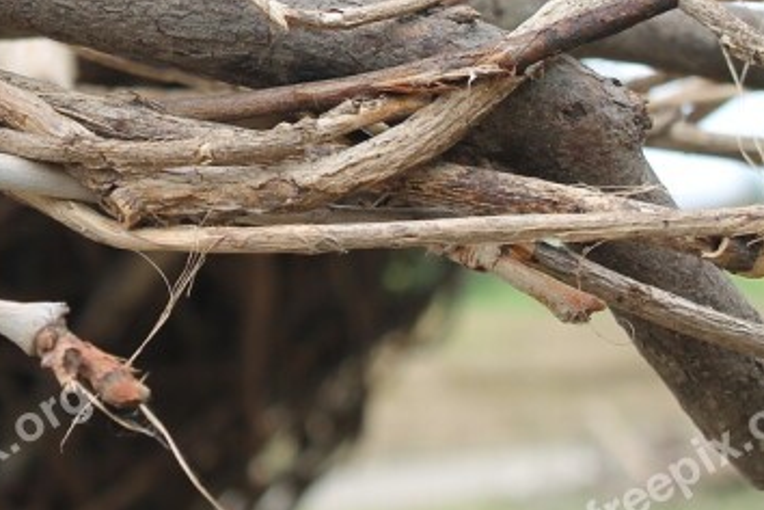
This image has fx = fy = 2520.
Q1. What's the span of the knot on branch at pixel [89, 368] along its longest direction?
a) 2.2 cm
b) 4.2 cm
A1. a)

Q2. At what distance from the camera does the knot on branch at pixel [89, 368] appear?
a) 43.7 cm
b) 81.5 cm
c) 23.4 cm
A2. a)

